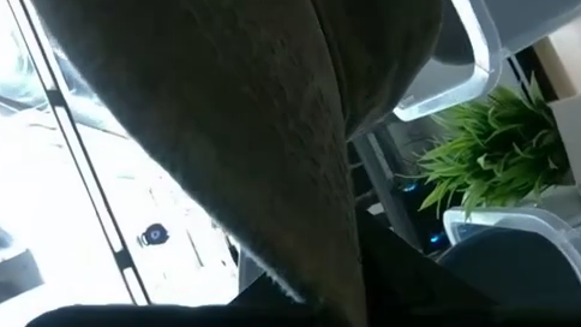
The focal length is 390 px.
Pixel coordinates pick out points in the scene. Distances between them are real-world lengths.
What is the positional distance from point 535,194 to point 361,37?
242mm

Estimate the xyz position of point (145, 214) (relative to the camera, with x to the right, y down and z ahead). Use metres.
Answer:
(-1.192, 0.421, 3.274)

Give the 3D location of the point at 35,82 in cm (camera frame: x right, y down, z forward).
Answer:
(-205.3, -65.4, 320.6)

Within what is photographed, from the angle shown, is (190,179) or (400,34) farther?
(400,34)

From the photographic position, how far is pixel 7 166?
2.795 meters

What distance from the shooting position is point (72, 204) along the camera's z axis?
291.8 centimetres

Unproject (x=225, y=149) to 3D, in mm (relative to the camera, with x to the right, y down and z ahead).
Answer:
(-11, -2, 65)

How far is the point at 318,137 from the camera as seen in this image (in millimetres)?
73

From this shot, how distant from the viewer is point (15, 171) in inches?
110.45

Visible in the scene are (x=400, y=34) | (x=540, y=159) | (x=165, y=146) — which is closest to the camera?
(x=165, y=146)

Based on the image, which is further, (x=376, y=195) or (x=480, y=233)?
(x=376, y=195)

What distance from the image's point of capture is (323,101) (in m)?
0.077

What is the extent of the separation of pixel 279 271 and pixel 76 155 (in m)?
3.435

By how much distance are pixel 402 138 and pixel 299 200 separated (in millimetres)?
3355

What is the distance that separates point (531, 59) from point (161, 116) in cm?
40.0

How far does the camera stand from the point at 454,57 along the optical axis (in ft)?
0.896

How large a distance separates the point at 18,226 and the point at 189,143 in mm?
3229

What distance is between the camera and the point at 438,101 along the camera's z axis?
0.265 metres

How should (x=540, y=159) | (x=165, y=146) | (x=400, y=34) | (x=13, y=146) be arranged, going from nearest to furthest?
(x=165, y=146)
(x=400, y=34)
(x=540, y=159)
(x=13, y=146)

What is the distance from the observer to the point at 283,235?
0.215 ft

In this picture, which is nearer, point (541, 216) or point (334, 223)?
point (334, 223)

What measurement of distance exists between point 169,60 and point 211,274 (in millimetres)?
3515

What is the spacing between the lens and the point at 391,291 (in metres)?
0.063
